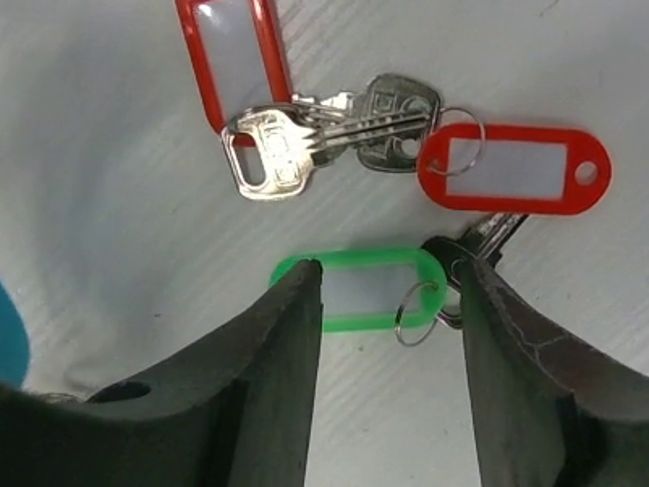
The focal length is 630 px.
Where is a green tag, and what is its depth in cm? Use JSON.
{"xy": [369, 282], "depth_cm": 17.0}
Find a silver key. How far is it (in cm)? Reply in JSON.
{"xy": [293, 148], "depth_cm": 16.1}
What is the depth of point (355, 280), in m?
0.171
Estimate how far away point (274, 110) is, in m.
0.159
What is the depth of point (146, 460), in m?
0.048
